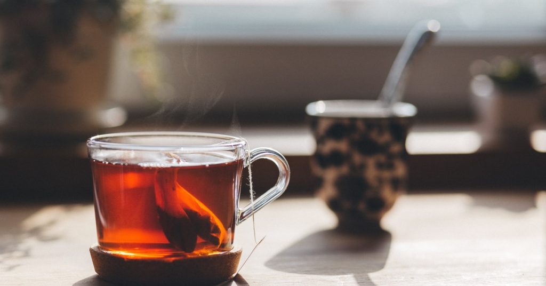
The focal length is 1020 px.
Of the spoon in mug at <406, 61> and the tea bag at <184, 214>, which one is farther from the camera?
The spoon in mug, by depth.

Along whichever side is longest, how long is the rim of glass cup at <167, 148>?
Estimated 91 mm.

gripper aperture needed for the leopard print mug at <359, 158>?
About 97 mm.

